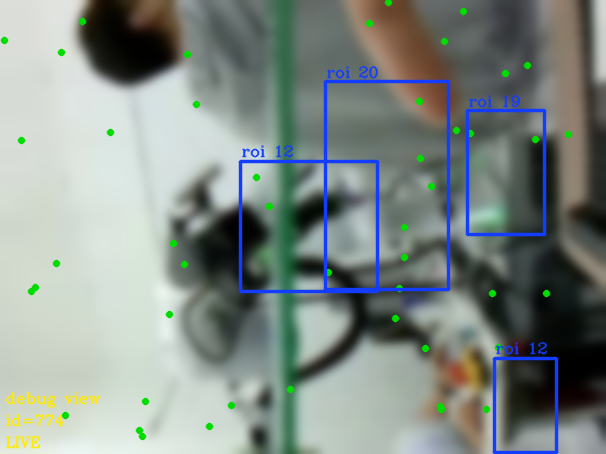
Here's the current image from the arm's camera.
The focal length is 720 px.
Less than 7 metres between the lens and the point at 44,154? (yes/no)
Yes.

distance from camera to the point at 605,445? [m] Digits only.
0.76

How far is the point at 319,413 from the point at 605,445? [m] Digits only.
4.31

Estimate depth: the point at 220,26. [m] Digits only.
1.19

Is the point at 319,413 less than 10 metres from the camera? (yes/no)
Yes.

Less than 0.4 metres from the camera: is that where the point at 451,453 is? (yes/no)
No.

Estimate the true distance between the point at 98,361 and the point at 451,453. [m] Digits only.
5.08

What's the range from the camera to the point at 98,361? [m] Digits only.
5.45

